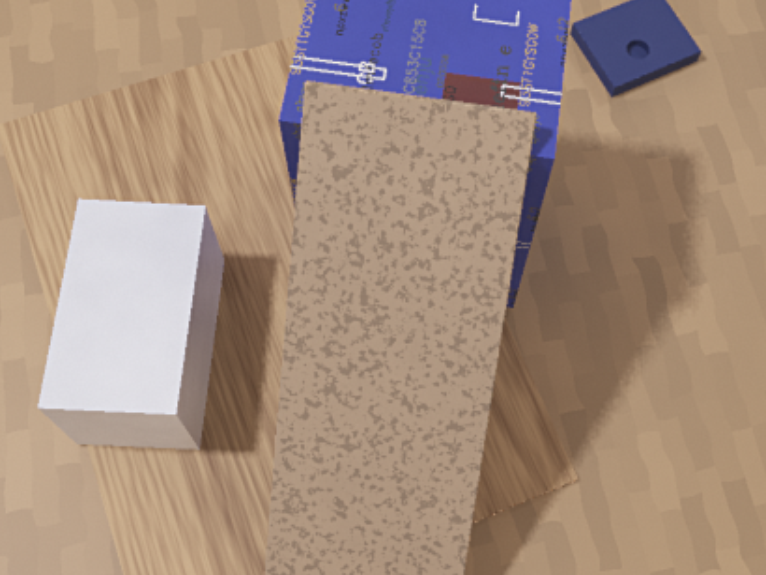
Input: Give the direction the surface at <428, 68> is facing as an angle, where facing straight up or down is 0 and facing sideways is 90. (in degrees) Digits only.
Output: 0
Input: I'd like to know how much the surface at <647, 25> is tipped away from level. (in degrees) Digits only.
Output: 0
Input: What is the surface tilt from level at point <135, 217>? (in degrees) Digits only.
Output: 0
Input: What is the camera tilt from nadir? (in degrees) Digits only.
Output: 22
